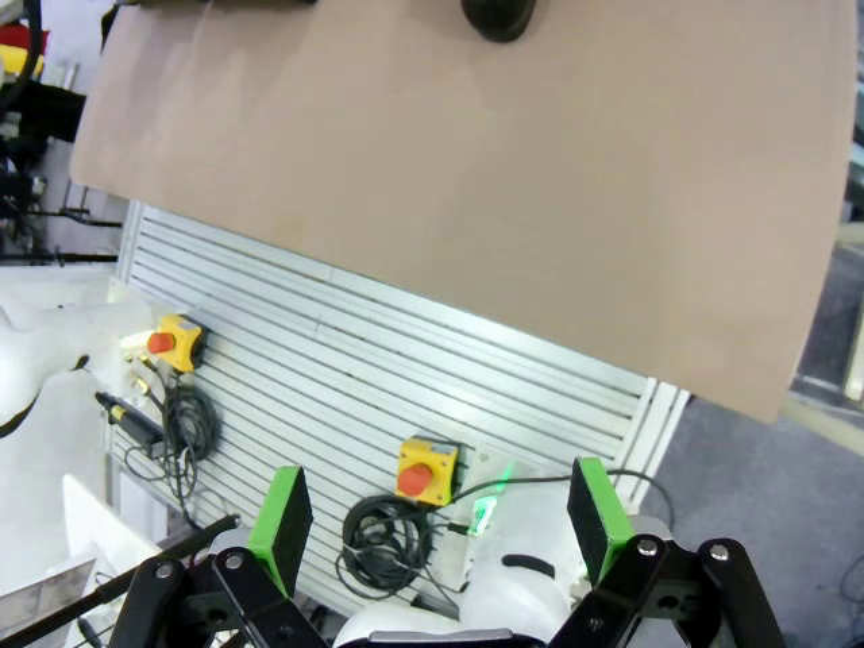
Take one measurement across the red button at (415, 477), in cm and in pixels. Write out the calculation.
Physical span ≈ 4.7 cm
Opposite edges: (402, 491), (427, 466)
Apparent span = sqrt((427 - 402)^2 + (491 - 466)^2) = 35 px
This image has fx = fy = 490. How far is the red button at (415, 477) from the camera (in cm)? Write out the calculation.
Depth = focal length * physical span / apparent span = 490 * 4.7 / 35 = 65.8 cm
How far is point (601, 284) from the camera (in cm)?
47.2
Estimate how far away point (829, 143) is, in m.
0.368
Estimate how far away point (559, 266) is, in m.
0.484
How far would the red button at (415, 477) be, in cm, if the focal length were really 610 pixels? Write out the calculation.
Depth = focal length * physical span / apparent span = 610 * 4.7 / 35 = 81.9 cm
